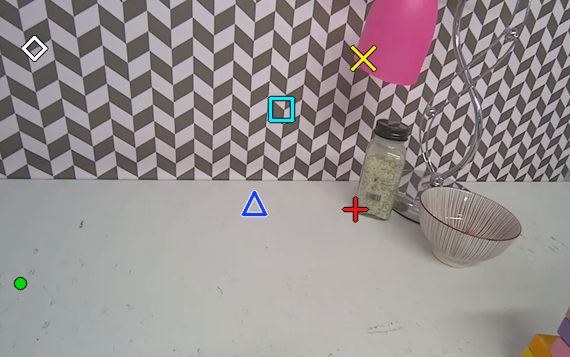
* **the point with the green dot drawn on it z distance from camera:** 12.6 inches
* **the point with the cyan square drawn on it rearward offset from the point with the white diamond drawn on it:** 3.9 inches
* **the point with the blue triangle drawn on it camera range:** 19.1 inches
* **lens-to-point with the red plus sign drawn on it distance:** 19.6 inches
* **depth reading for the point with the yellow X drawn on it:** 17.6 inches
